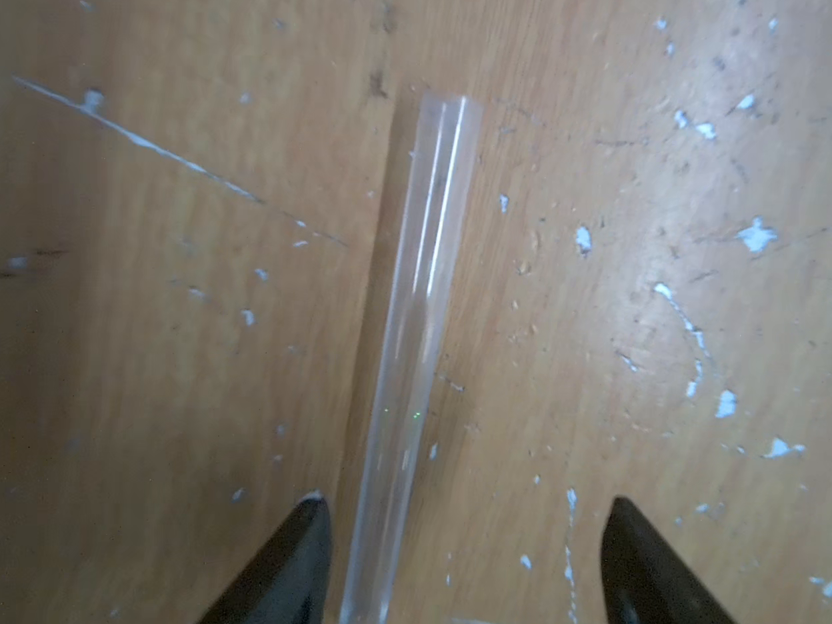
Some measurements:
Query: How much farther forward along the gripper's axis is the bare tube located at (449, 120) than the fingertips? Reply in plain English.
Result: The axial distance from the jaws to the bare tube is 59 millimeters.
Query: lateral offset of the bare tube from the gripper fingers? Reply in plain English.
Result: The sideways correction needed to align the end effector with the bare tube is 2 millimeters to the left.
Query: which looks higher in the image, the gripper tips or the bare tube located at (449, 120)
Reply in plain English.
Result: The bare tube located at (449, 120) is higher in the image.
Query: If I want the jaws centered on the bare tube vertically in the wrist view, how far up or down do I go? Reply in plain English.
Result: In gripper coordinates, the vertical delta from the gripper's pointing axis to the bare tube is 67 millimeters up.
